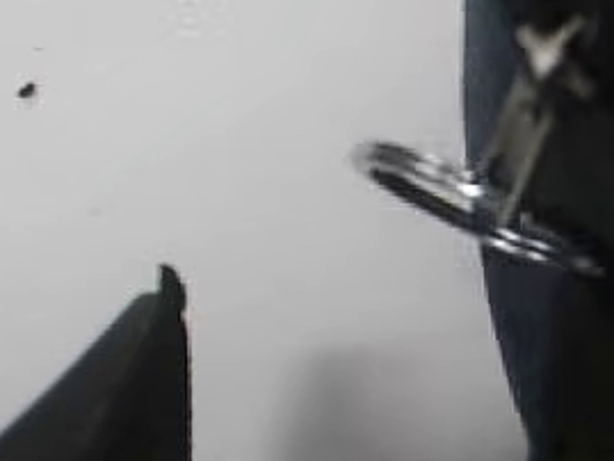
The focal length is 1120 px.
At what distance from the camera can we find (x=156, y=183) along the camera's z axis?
183mm

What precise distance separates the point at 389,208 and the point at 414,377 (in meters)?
0.027

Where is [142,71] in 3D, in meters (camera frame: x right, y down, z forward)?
(-0.028, -0.027, 0.190)

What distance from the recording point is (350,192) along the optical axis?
0.179m

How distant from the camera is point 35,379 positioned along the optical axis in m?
0.175

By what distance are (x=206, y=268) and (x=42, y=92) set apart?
4.3 cm

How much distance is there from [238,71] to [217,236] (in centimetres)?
2.9

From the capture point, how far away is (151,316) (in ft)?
0.353

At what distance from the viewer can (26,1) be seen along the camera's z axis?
0.647 feet

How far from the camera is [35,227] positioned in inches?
7.21

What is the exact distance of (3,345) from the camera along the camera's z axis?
0.582 feet

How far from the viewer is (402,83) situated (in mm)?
184

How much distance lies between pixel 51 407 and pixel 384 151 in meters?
0.094

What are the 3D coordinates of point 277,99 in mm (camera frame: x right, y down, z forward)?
(-5, -22, 186)

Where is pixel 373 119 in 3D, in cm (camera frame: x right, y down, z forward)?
(1.1, -1.8, 18.2)

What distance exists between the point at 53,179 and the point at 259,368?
0.153ft

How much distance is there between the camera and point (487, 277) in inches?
6.58

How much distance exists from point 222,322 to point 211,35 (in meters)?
0.050
